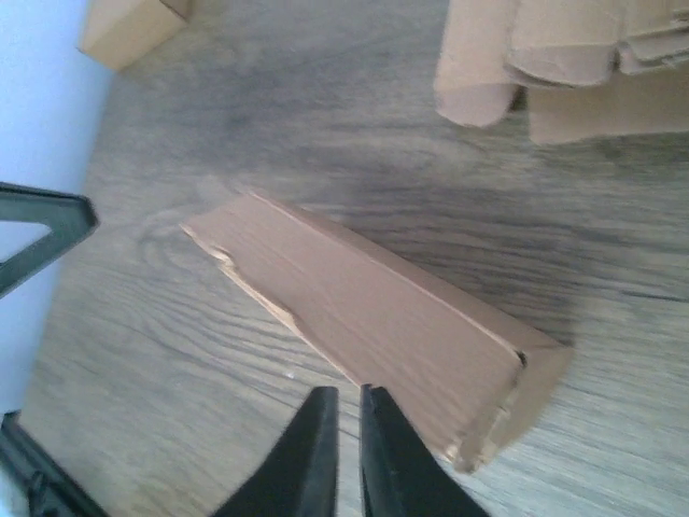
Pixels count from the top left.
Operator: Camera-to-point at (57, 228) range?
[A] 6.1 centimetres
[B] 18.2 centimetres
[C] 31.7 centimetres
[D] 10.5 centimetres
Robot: B
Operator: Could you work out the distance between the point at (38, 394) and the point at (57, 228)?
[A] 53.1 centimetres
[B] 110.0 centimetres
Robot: A
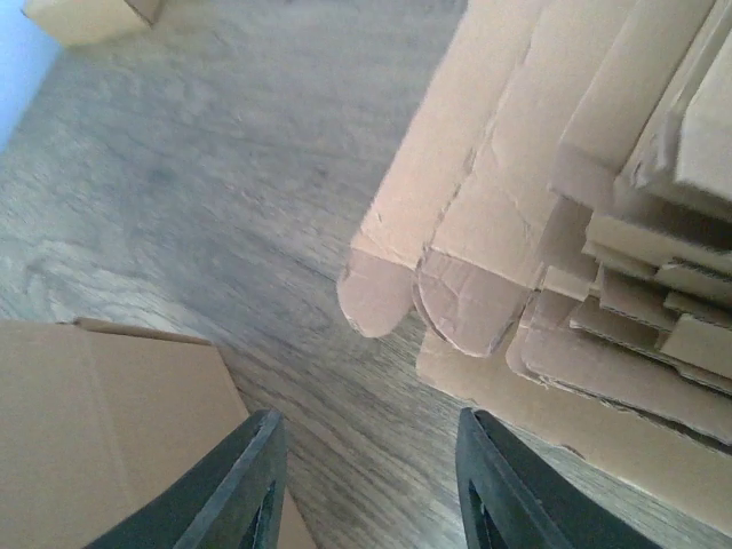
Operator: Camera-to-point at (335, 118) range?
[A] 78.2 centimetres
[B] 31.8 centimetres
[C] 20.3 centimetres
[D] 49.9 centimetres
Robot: B
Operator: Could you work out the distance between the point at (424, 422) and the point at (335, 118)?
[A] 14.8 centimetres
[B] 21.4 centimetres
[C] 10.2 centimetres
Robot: B
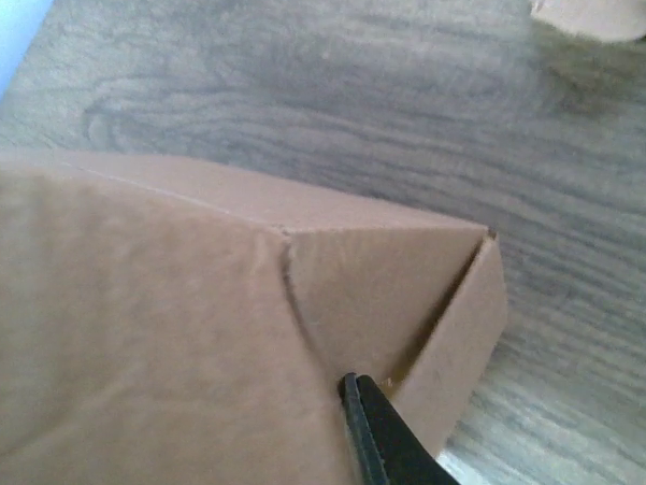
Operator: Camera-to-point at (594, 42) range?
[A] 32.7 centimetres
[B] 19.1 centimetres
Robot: B
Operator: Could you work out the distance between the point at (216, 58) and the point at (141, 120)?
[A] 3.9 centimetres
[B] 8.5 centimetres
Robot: B
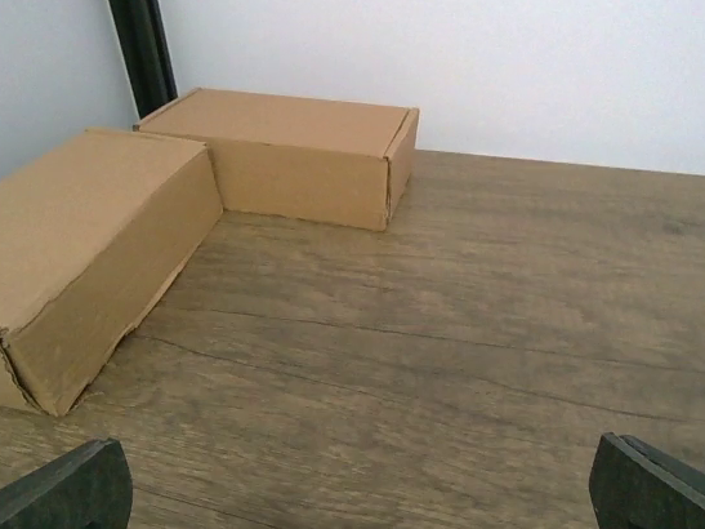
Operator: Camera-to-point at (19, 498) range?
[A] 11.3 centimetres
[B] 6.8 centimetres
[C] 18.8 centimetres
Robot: B
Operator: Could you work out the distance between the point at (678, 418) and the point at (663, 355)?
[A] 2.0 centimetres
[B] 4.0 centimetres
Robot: B
